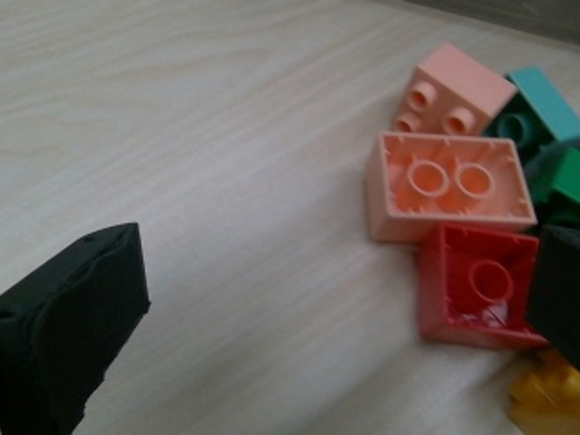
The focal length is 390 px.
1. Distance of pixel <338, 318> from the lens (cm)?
12.8cm.
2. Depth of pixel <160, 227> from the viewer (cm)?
13.8cm.
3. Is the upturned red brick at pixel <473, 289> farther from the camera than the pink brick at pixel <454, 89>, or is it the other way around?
The pink brick.
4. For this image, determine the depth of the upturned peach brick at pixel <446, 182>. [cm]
12.6cm.
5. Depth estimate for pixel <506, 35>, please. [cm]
19.4cm.
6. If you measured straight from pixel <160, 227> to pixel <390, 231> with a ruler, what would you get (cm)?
7.9cm.
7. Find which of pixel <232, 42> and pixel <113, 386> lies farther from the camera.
Pixel <232, 42>.
